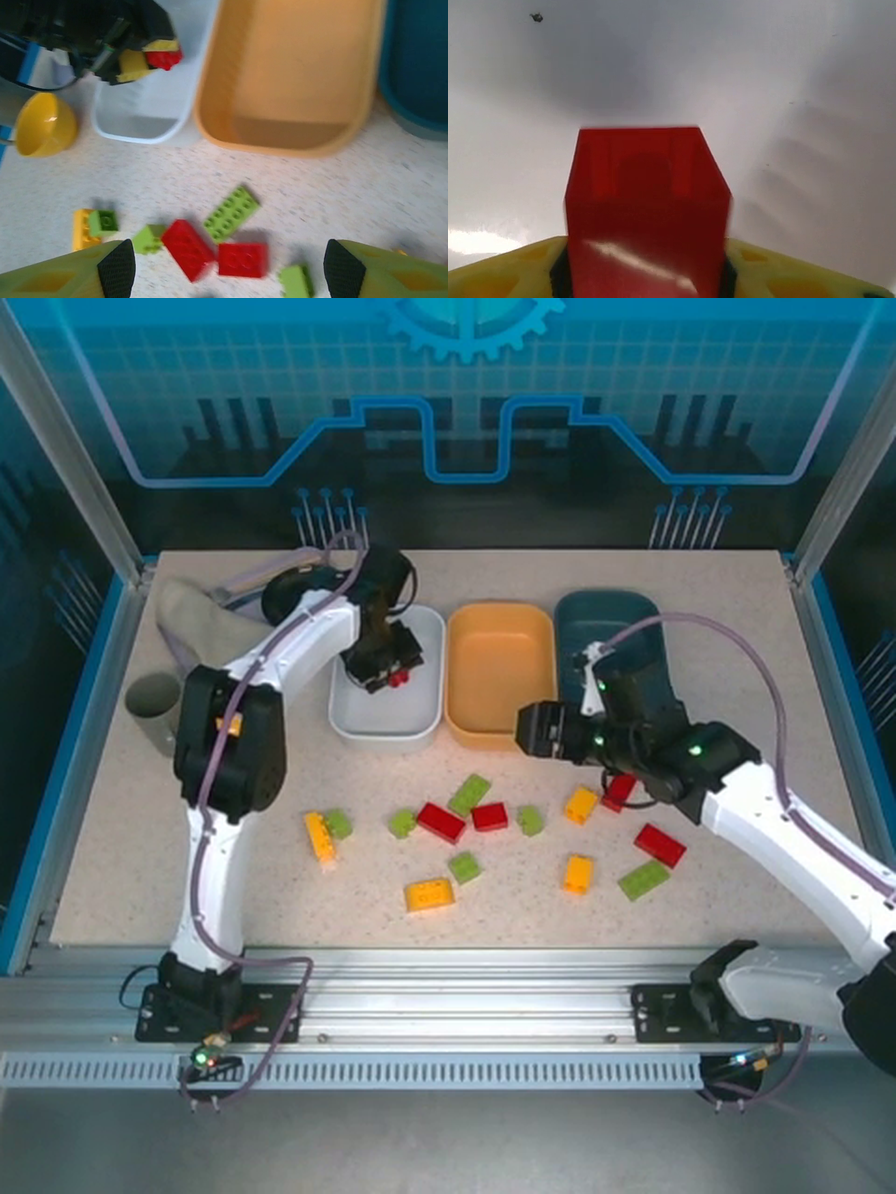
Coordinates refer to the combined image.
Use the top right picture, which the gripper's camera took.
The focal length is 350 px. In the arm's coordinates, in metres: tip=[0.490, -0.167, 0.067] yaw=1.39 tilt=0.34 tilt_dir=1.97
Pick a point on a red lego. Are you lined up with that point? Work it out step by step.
Red lego: pixel (647, 226)
Where the gripper would land: (643, 255)
Offset right in the picture ≈ -0.004 m
Offset up in the picture ≈ 0.020 m
Picture right, in the arm's axes = (cos(yaw), sin(yaw)) = (cos(1.39), sin(1.39)) = (0.180, 0.984)
Picture up, in the arm's axes = (-sin(yaw), cos(yaw)) = (-0.984, 0.180)
Move = offset right × picture right + offset up × picture up = -0.004 × (0.180, 0.984) + 0.020 × (-0.984, 0.180) = (-0.020, 0.000) m
New position = tip + move = (0.490, -0.167) + (-0.020, 0.000) = (0.470, -0.167) m
Length of the move = √((-0.020)² + 0.000²) = 0.02000 m
Lined up (within 0.02 m)? 0.02000 ≥ 0.02, so no
